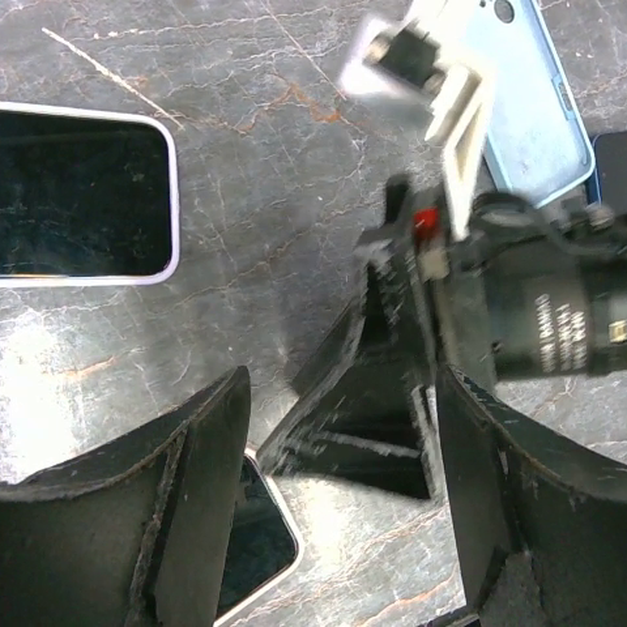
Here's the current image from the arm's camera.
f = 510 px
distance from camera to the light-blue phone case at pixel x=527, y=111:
329 millimetres
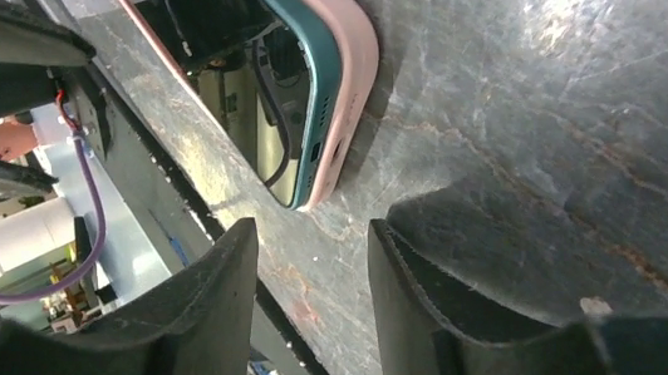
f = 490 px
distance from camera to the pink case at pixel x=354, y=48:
116 millimetres
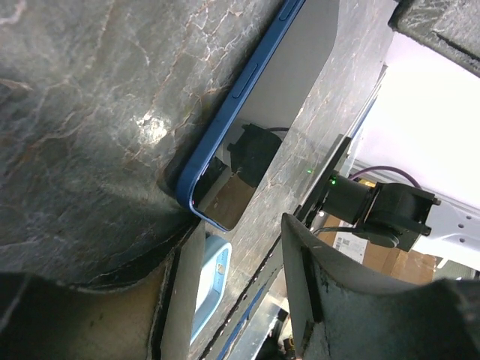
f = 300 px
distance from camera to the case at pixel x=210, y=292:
196 millimetres
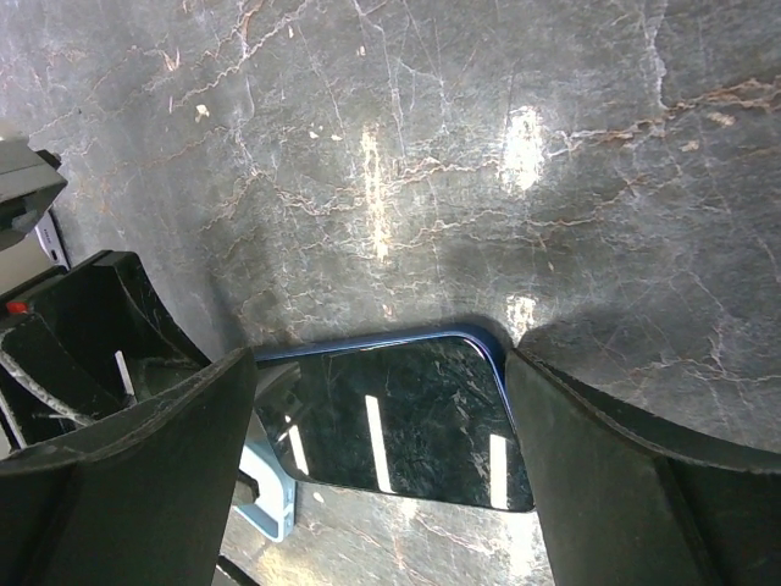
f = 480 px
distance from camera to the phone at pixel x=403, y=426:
187 millimetres
